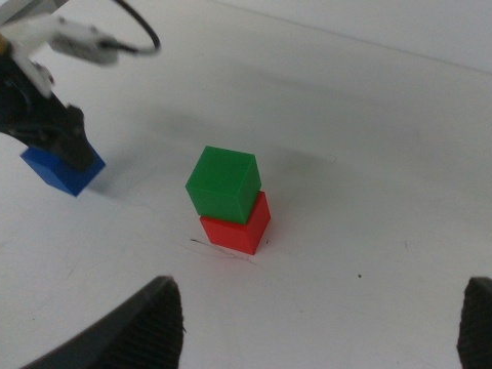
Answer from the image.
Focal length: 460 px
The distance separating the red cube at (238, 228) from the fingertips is 33 centimetres.
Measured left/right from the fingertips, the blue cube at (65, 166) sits 25 centimetres to the left.
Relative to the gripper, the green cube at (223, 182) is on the left.
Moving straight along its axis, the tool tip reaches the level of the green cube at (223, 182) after 29 centimetres.
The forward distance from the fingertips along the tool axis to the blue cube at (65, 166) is 35 centimetres.
